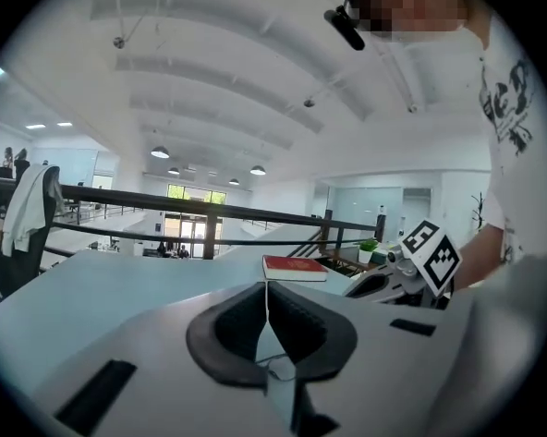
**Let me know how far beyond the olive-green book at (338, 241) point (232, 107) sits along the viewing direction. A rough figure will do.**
I can't answer that: there isn't an olive-green book in the photo.

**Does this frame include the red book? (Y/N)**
Y

